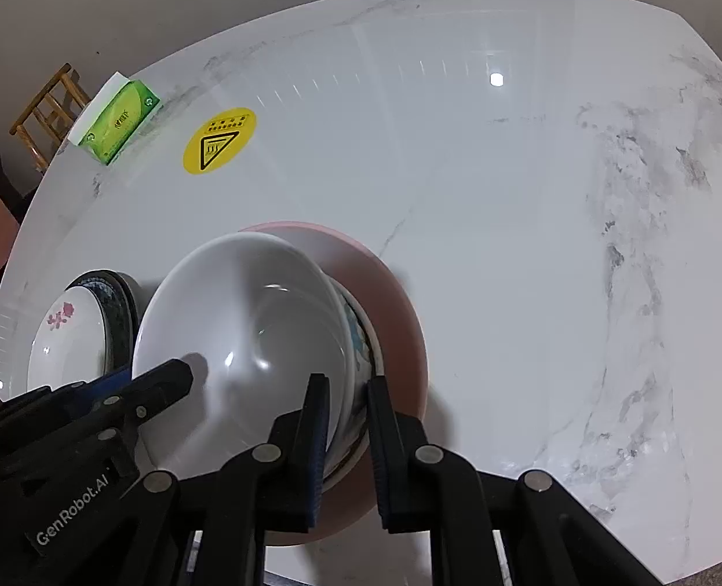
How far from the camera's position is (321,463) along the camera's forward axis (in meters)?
0.085

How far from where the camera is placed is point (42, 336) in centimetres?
27.3

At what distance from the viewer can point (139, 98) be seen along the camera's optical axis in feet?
1.319

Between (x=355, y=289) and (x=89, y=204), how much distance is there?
47.7 centimetres

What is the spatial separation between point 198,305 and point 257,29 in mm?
519

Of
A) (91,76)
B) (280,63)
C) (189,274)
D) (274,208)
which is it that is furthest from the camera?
(91,76)

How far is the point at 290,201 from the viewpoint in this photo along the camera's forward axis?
10.98 inches

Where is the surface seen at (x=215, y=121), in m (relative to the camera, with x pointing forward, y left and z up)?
(0.358, 0.169, 0.202)

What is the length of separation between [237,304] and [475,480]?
14.3 centimetres

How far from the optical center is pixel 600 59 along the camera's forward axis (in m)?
0.256

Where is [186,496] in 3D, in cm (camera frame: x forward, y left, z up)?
(6.4, 3.9, -4.6)

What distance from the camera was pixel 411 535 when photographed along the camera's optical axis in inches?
6.80

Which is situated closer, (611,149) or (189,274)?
(189,274)

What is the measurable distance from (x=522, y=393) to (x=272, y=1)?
123.6 centimetres

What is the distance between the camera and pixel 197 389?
0.541ft

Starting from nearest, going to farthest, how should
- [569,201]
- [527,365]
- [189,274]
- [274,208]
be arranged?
[189,274] → [527,365] → [569,201] → [274,208]

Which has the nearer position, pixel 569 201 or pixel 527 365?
pixel 527 365

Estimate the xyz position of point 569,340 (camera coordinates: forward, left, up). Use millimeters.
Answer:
(188, -127, -29)

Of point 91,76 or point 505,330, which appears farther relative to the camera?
point 91,76

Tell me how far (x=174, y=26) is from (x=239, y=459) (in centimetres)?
139.6

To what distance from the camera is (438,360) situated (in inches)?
8.14

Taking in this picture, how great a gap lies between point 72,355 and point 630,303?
493 mm

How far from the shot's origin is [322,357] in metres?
0.170
